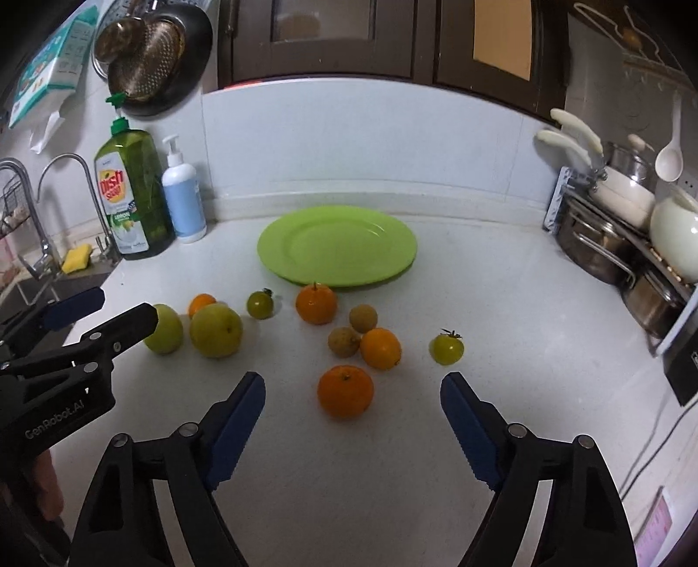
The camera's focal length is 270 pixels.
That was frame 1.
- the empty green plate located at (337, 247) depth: 37.6 centimeters
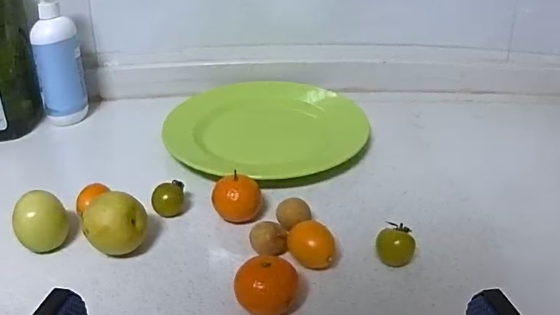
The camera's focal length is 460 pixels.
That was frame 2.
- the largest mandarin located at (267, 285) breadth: 4.2 centimeters
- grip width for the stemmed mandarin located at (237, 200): 4.0 centimeters
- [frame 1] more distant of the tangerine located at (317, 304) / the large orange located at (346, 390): The tangerine
